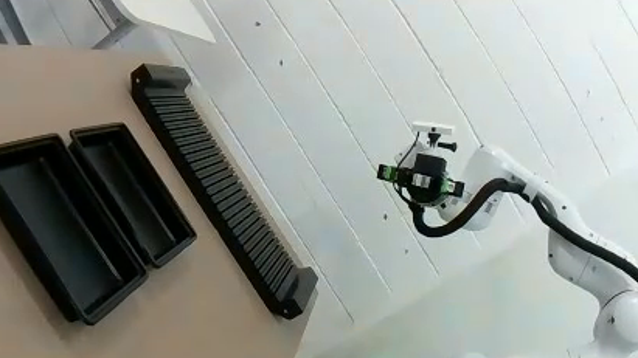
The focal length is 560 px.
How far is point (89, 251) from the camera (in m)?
0.549
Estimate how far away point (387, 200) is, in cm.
199.7
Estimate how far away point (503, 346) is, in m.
1.977
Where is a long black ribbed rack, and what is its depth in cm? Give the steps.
Position in the image: (284, 287)
Endpoints: (146, 66), (304, 311)
Apparent size = sqrt((304 - 146)^2 + (311 - 66)^2) = 292 px
True size ≈ 47.1 cm
Distance from the camera = focal length * true size / apparent size = 560 * 47.1 / 292 = 90.3 cm
